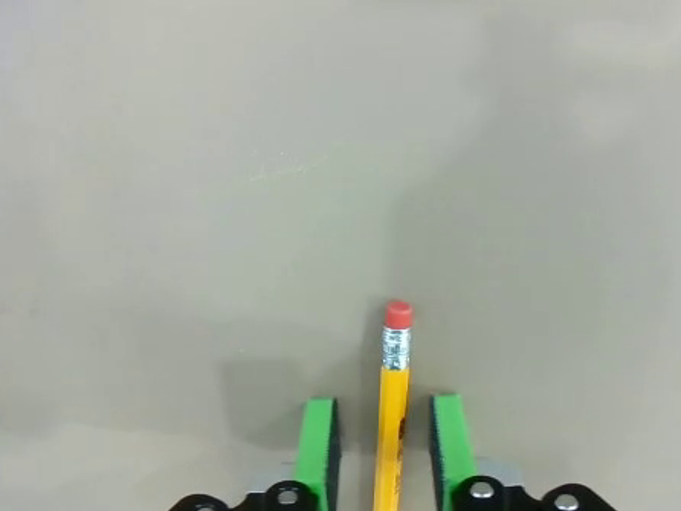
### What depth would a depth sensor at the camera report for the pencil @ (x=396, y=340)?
14.5 centimeters

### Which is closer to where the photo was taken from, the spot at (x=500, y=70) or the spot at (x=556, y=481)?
The spot at (x=500, y=70)

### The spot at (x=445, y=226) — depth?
14.0 centimeters

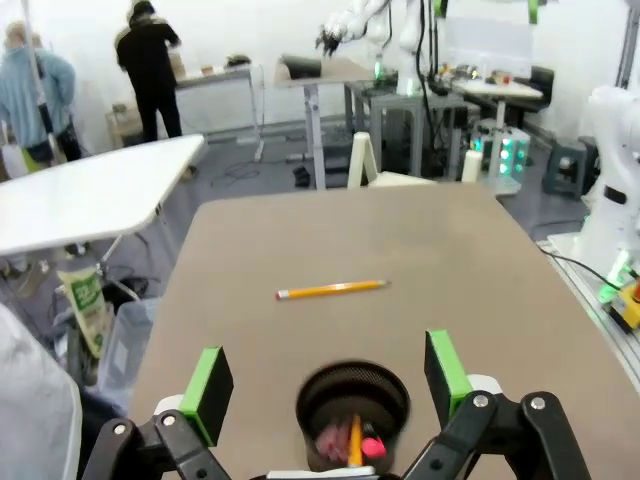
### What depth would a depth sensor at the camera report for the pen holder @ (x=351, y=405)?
29.0 centimeters

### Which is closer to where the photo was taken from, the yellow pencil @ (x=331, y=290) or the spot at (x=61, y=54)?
The yellow pencil @ (x=331, y=290)

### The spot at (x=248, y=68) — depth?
268.4 centimeters

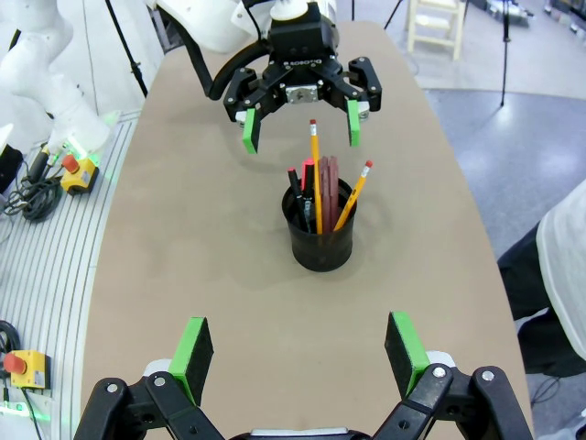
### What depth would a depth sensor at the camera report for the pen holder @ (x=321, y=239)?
36.5 centimeters

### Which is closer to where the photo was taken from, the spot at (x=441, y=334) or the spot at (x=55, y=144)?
The spot at (x=441, y=334)

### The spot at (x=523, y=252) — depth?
58.8 centimeters

